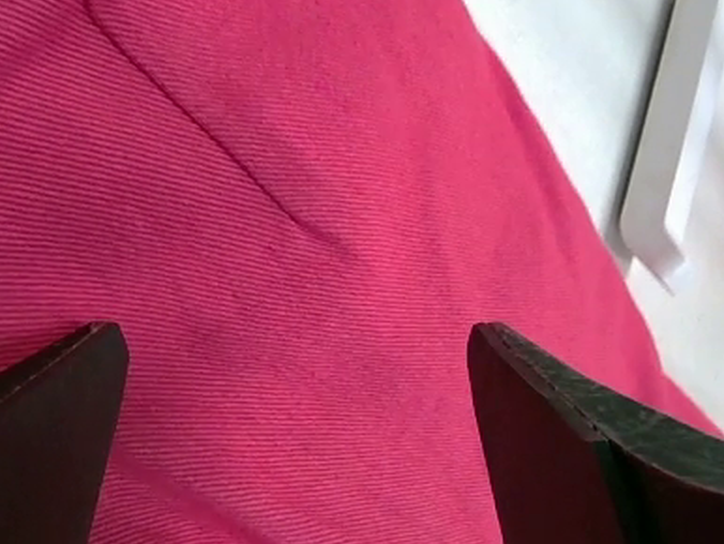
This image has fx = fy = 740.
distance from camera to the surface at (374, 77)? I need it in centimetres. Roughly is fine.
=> 20 centimetres
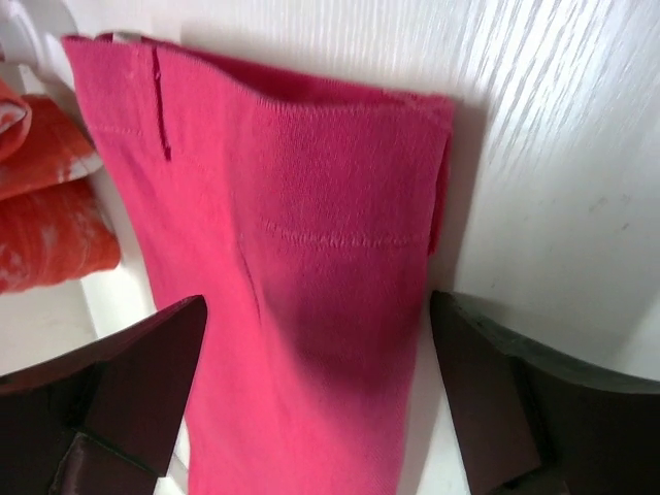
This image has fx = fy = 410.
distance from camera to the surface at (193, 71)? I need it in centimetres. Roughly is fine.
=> 15 centimetres
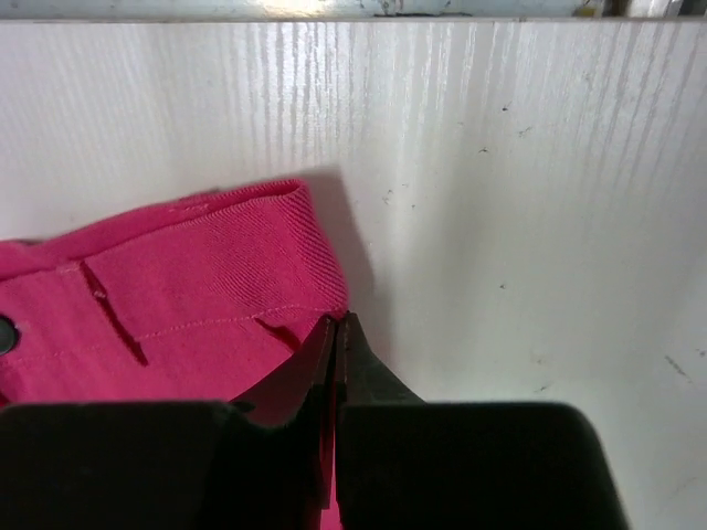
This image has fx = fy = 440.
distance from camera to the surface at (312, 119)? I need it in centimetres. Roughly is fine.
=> 13 centimetres
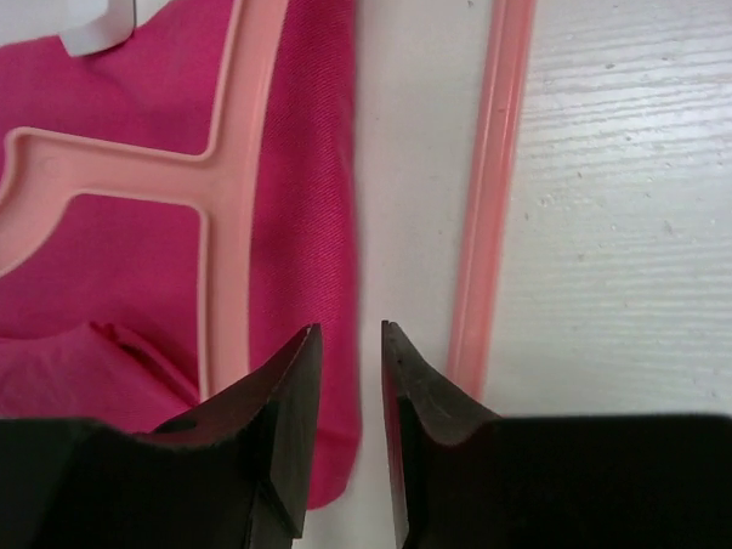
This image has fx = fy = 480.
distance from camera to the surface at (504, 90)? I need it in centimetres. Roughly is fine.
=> 20 centimetres
